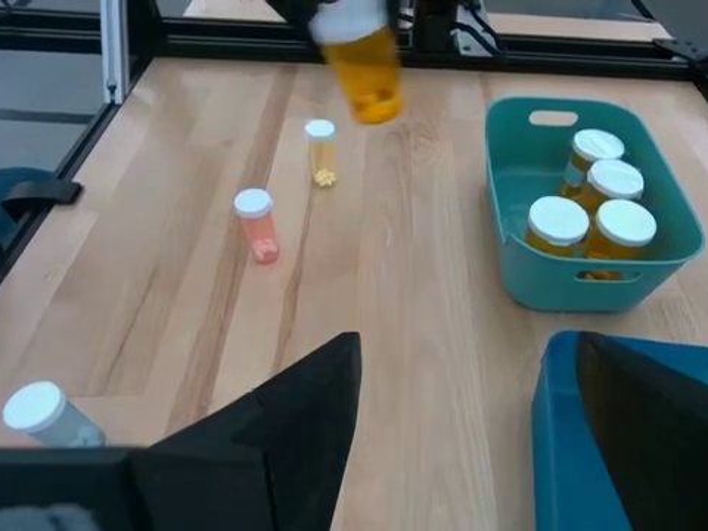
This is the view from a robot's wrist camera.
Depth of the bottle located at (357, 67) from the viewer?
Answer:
It's 0.288 m away.
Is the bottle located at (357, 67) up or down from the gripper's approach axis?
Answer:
You'd move up.
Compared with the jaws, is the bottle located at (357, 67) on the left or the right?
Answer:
Looks like left.
